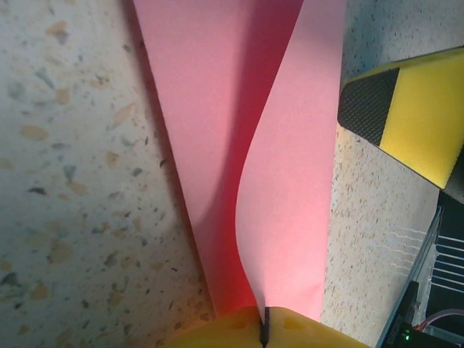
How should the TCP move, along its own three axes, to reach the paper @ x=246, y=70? left by 5 millimeters, then up by 65 millimeters, then forward by 21 millimeters
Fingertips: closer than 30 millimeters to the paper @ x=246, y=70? no
